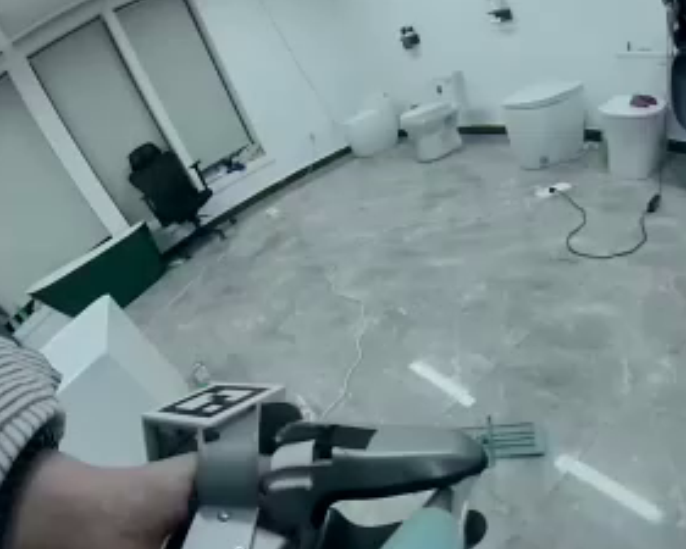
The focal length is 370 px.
The camera's distance to point (262,477) comes out to 17.0 centimeters.
Comparing how far point (631,289) and point (555,533) are from the camera, the nearer is point (555,533).
The range from the camera to point (506,350) is 114.3 centimeters.
